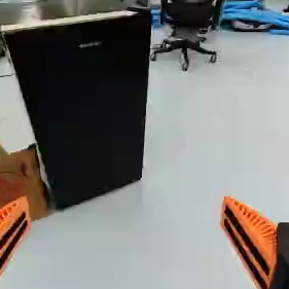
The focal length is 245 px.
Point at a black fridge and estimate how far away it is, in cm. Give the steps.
Pixel: (82, 113)
Edge pixels: (25, 107), (147, 69)
Size in pixels = √((147 − 25)² + (107 − 69)²) = 128 px
Real size ≈ 43.8 cm
Distance = focal length × real size ÷ size in pixels = 245 × 43.8 ÷ 128 = 83.8 cm
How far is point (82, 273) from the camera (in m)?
0.926
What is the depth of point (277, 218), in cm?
111.6
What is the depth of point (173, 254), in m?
0.979
